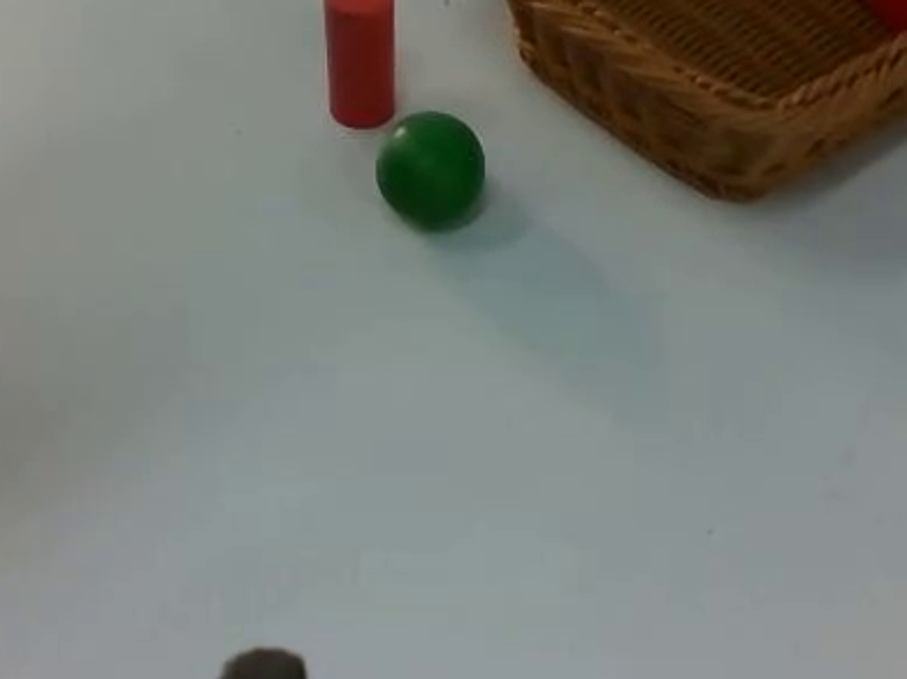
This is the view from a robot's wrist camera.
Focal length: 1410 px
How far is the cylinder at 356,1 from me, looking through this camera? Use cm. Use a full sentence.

The cylinder at 356,1 is at a depth of 58 centimeters.

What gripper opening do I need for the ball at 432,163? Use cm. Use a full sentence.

The physical width of the ball at 432,163 comes out to 4 centimeters.

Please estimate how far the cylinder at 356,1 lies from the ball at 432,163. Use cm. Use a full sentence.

From the cylinder at 356,1 to the ball at 432,163 it is 8 centimeters.

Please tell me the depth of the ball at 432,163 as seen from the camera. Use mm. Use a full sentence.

The range from the camera to the ball at 432,163 is 545 millimeters.

